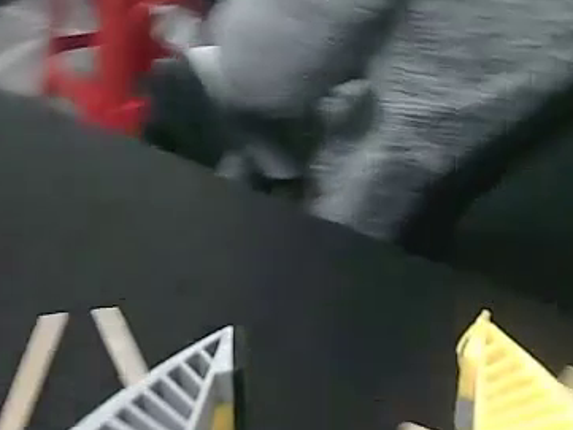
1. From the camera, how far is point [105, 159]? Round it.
The depth is 20 inches.
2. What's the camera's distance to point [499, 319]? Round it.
Looks like 19 inches.
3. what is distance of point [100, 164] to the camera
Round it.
Looks like 20 inches.
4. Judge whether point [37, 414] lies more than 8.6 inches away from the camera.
Yes
